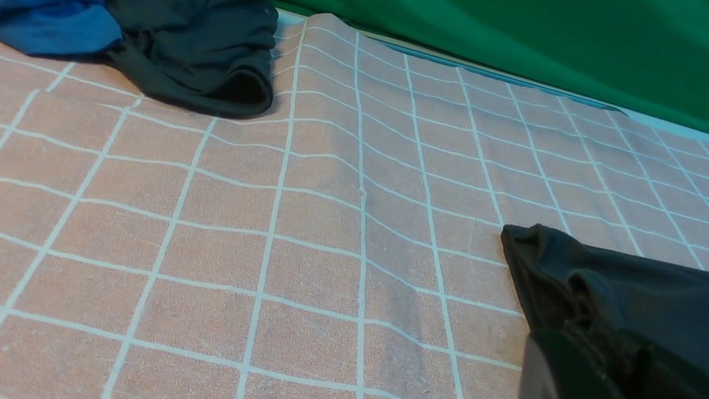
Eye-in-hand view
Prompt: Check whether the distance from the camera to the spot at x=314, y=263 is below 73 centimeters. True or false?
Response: True.

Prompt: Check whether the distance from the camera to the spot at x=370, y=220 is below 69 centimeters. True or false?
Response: True.

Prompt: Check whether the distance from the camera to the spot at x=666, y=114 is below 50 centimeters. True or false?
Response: False.

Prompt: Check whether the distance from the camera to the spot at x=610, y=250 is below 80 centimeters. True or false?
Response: True.

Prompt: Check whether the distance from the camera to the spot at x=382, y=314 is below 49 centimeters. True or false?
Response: True.

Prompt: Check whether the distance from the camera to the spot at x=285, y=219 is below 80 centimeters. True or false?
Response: True.

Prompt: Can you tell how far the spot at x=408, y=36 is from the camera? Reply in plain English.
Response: The spot at x=408, y=36 sits about 69.2 centimeters away.

